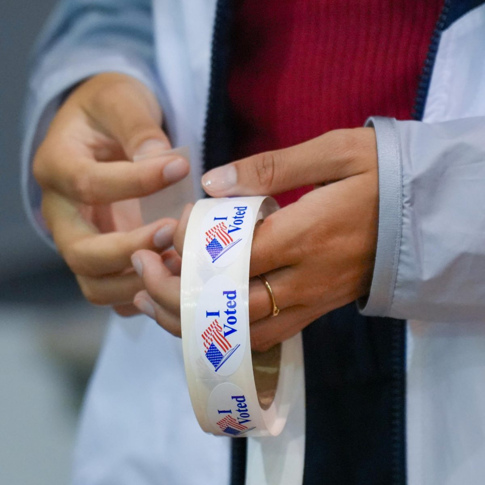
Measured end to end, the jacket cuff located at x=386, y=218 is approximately 8.4 cm.
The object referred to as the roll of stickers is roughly 10.0 cm long.
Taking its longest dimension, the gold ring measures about 1.9 cm.
